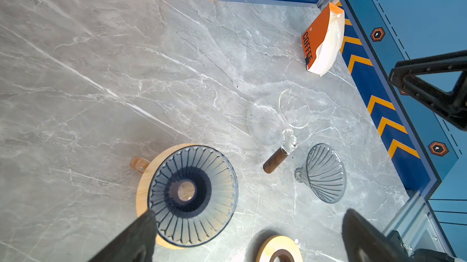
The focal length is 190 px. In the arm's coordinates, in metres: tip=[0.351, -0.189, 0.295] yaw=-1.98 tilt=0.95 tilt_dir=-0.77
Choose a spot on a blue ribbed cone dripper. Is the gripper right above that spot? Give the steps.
Blue ribbed cone dripper: at (191, 222)
Where the gripper would land: (184, 208)
Offset right in the image ≈ 0.007 m
Offset up in the image ≈ -0.013 m
Image right, in the arm's axes = (cos(yaw), sin(yaw)) = (cos(-1.98), sin(-1.98)) = (-0.398, -0.917)
Image up, in the arm's axes = (-sin(yaw), cos(yaw)) = (0.917, -0.398)
Move = offset right × image right + offset up × image up = 0.007 × (-0.398, -0.917) + (-0.013) × (0.917, -0.398) = (-0.015, -0.001) m
Goal = tip + move = (0.351, -0.189) + (-0.015, -0.001) = (0.336, -0.190) m
Length of the move = √((-0.015)² + (-0.001)²) = 0.015 m
Lined up (within 0.02 m)? 0.015 < 0.02, so yes
